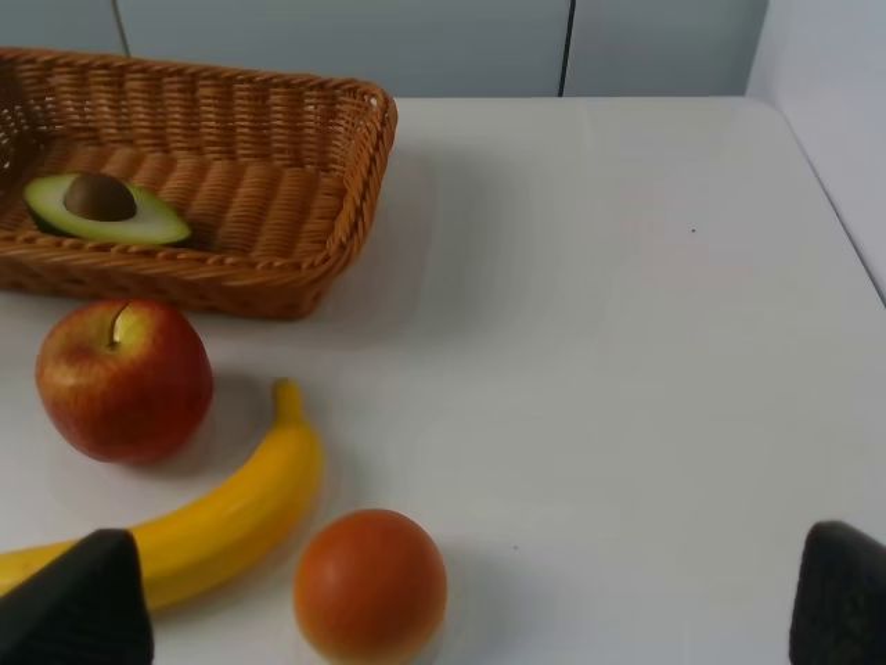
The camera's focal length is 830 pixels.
* **the avocado at (90, 207) along-axis distance ahead of gripper (cm):** 36.7
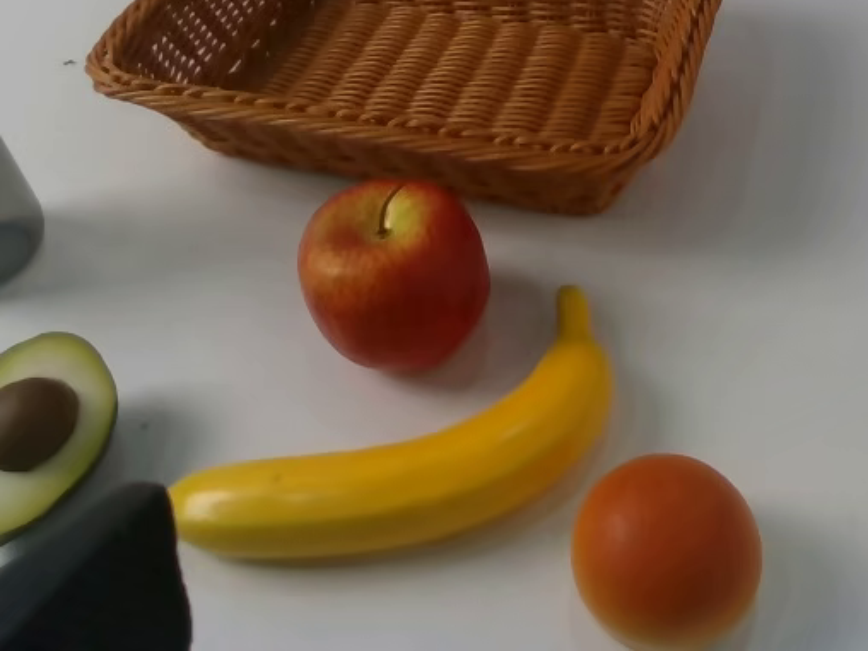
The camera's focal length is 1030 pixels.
* **the avocado at (58, 393) along-axis distance ahead of gripper (cm):** 25.9
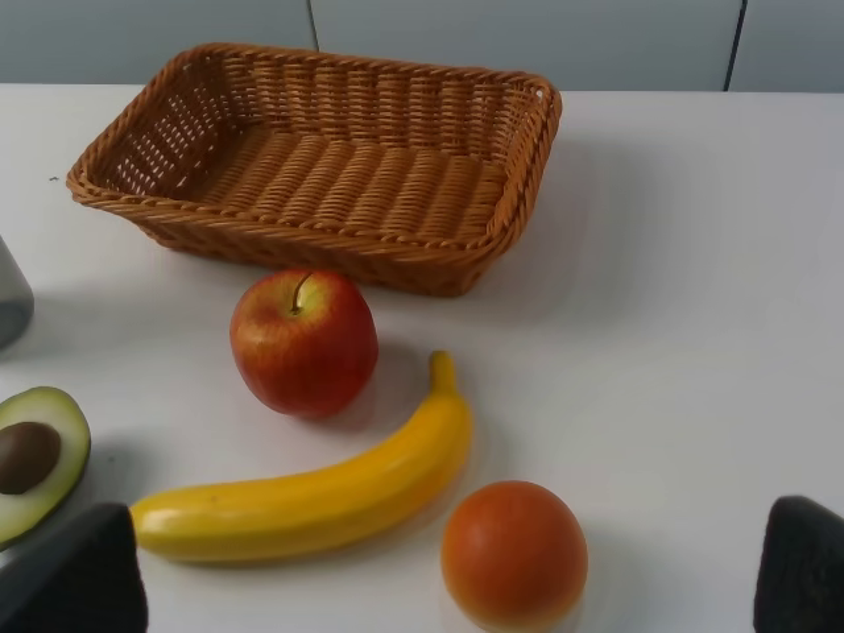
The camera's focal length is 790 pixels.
* **the banana along-axis distance ahead of gripper (cm):** 21.3
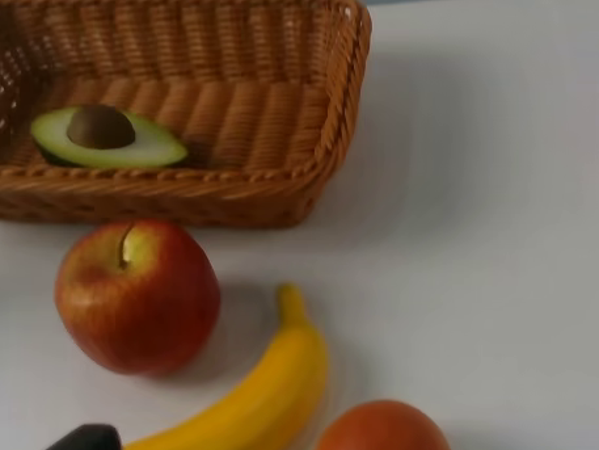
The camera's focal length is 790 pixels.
* **the avocado at (96, 137) along-axis distance ahead of gripper (cm):** 36.8
